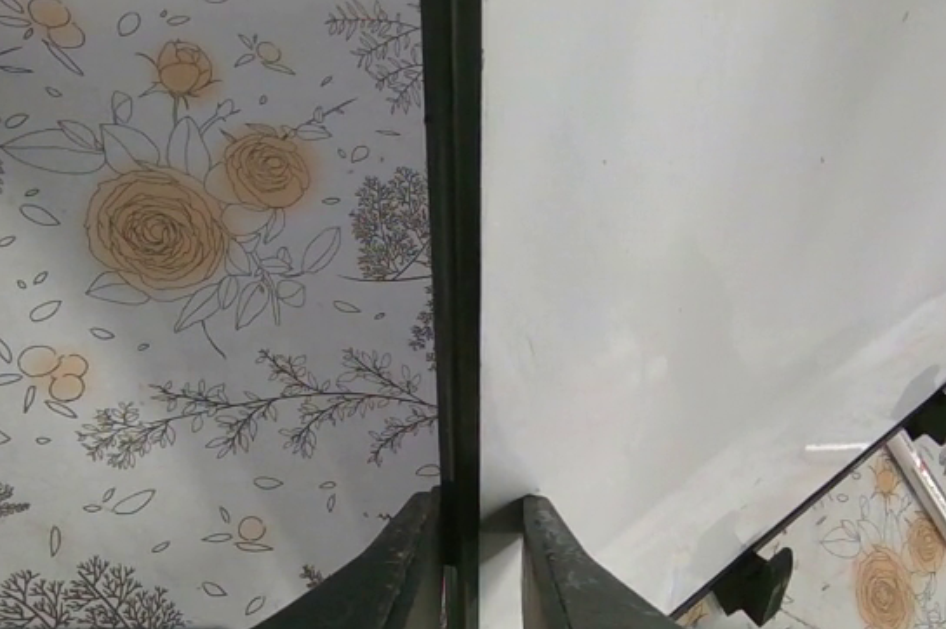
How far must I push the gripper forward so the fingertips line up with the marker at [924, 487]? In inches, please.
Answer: Around 4.7 in.
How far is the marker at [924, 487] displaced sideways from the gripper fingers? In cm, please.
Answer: 20.8 cm to the right.
